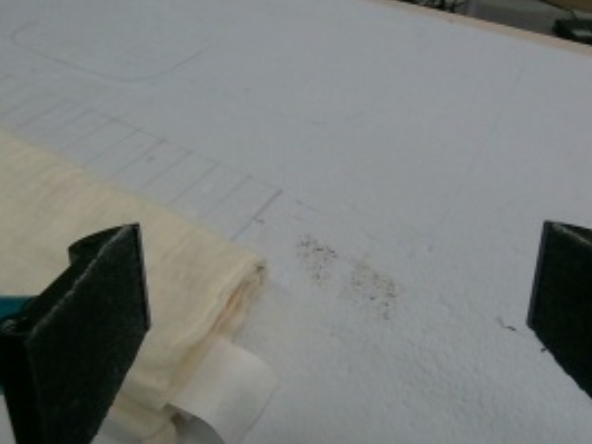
Along the viewing direction, how far away is pixel (442, 49)? Use a full sentence.
The distance from the camera to pixel (442, 49) is 365 mm.
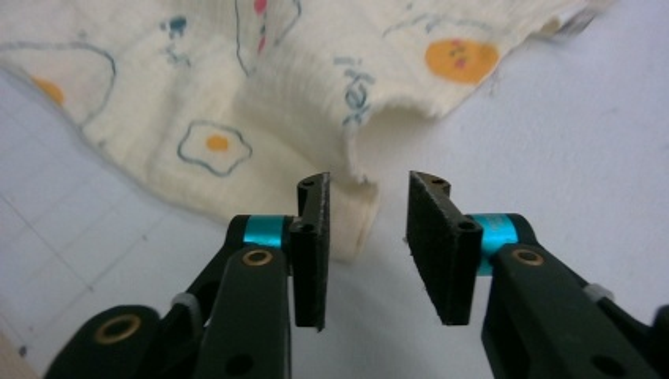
Along the viewing direction, how far away is pixel (30, 128)? Use a full sentence.
The distance from the camera to pixel (30, 128) is 155 mm.
